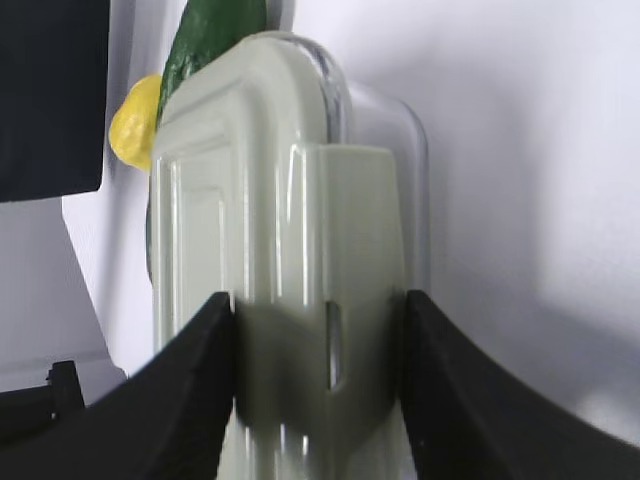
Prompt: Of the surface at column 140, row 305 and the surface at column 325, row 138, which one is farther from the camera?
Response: The surface at column 140, row 305

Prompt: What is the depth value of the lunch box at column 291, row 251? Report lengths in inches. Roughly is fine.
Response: 4 in

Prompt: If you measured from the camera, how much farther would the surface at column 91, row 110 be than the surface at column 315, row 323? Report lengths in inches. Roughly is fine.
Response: 12 in

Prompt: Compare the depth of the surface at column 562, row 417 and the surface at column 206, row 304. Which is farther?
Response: The surface at column 206, row 304

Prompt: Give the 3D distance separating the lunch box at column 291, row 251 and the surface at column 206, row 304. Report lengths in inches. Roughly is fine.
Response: 1 in

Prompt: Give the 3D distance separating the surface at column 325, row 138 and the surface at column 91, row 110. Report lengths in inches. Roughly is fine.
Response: 14 in

